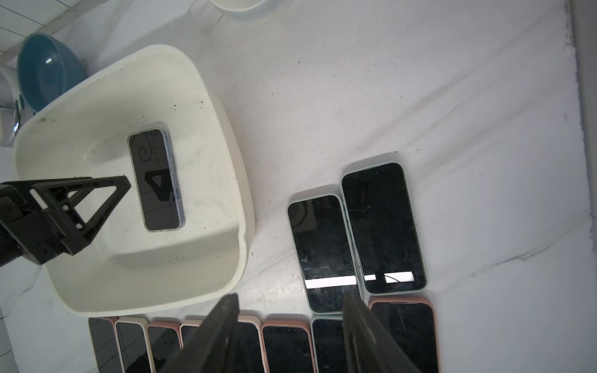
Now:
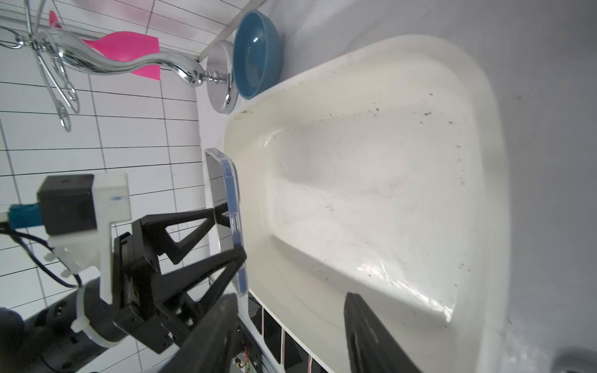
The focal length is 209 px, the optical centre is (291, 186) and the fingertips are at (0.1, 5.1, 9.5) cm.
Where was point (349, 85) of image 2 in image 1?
[144, 86]
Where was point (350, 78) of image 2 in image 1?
[140, 77]
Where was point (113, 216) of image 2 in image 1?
out of view
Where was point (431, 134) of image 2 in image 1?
[207, 114]
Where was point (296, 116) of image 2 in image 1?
[112, 123]
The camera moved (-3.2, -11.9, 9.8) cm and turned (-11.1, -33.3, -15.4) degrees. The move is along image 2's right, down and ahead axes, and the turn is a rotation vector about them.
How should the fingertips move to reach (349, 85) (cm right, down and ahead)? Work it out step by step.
In image 1: (144, 86)
Lens distortion: small
Without the rotation = (144, 86) rotated by (11.1, 33.3, 15.4) degrees = (309, 34)
Parallax in y = 34 − 85 = -51 px
Pixels from centre = 34 − 186 = -152 px
Depth = (focal length × move down − pixels from centre × move ahead) ÷ parallax = (209 × (-11.9) − (-152) × 9.8) ÷ (-51) = (-2487.1 − (-1489.6)) ÷ (-51) = -997.5 ÷ (-51) = 19.6 cm
Right of the camera ≈ 5.4 cm
Down from the camera ≈ -8.8 cm
From the fingertips = (right, down, depth) − fingertips = (5.4, -8.8, 19.6) − (0.1, 5.1, 9.5) = (5.3, -13.9, 10.1) cm
Is that point where the fingertips would close? no
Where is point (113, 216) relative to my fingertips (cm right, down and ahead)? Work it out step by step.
In image 1: out of view, so can't triangulate
Depth by eye ≈ 14.7 cm
Right of the camera ≈ -12.5 cm
Down from the camera ≈ 1.9 cm
From the fingertips = (right, down, depth) − fingertips = (-12.5, 1.9, 14.7) − (0.1, 5.1, 9.5) = (-12.6, -3.2, 5.2) cm
Is that point where the fingertips would close? no
